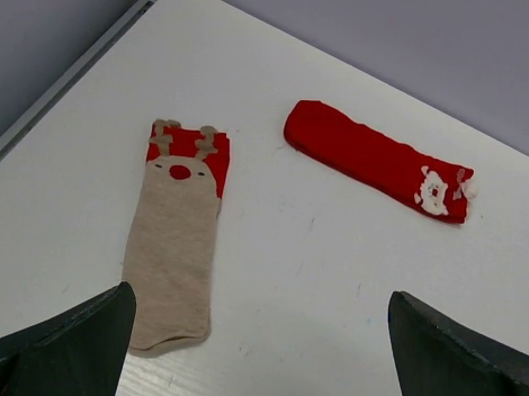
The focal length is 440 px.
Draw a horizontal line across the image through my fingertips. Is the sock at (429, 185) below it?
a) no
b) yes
a
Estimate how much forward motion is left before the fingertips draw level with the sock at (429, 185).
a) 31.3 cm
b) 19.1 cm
a
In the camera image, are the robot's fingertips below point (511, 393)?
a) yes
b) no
b
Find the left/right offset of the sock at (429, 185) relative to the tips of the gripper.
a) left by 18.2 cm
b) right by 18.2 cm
b
